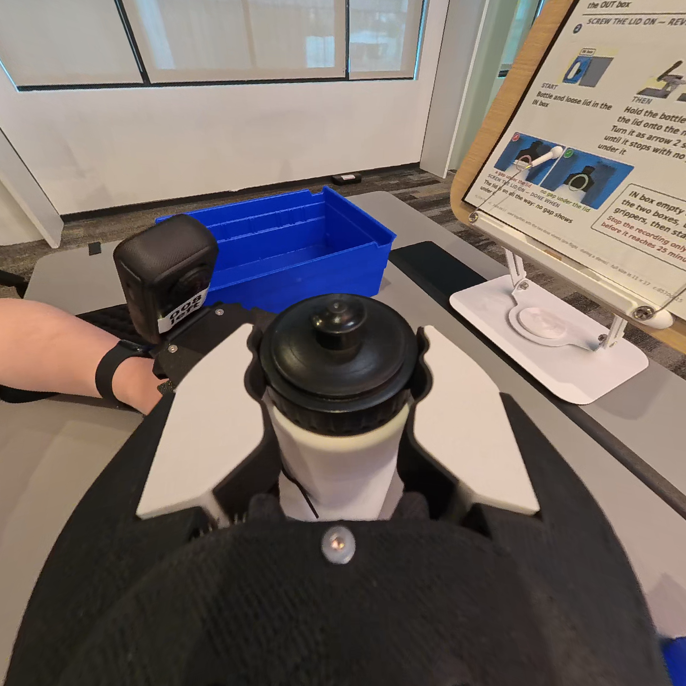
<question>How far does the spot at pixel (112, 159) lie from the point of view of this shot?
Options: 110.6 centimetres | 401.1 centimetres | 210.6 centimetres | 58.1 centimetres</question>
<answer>210.6 centimetres</answer>
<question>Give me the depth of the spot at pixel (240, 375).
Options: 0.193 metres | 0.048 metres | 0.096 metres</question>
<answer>0.096 metres</answer>
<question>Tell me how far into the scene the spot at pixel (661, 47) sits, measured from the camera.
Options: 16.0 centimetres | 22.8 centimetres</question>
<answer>22.8 centimetres</answer>
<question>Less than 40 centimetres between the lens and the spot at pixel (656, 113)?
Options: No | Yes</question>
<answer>Yes</answer>
